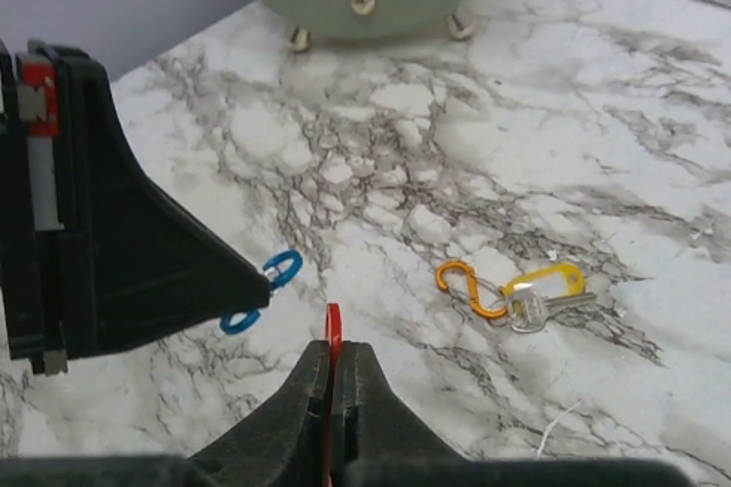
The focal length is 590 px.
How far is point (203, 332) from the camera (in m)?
0.377
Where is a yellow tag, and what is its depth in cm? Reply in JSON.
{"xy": [560, 281], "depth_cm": 34.6}
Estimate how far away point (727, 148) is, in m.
0.396
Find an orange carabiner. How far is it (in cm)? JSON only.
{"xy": [463, 266], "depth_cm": 36.6}
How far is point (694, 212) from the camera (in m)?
0.368
